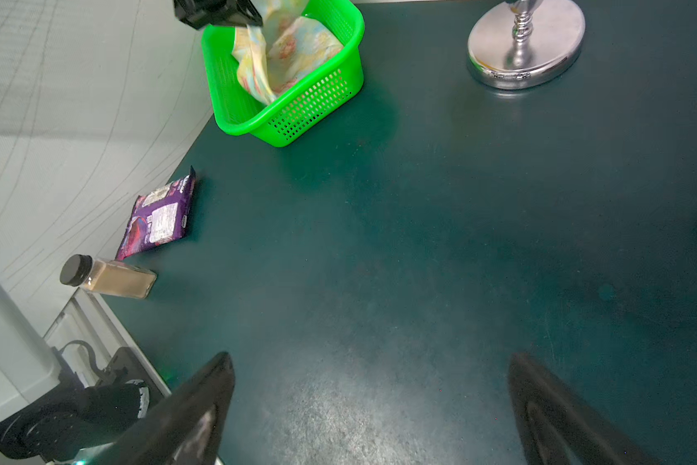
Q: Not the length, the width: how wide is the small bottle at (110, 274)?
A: I'd put it at 5.1 cm.
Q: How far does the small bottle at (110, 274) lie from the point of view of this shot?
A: It's 43.3 cm away.
